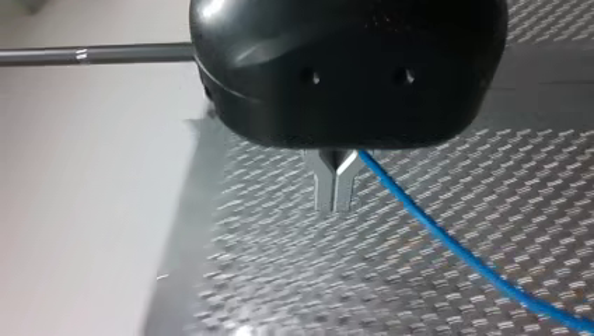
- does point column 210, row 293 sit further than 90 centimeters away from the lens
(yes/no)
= No
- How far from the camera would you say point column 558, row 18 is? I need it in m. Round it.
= 0.51
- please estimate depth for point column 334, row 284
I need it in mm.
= 394
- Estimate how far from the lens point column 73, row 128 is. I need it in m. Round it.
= 0.58
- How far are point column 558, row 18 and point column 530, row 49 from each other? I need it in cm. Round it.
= 6
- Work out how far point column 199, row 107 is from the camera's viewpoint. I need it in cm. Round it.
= 57
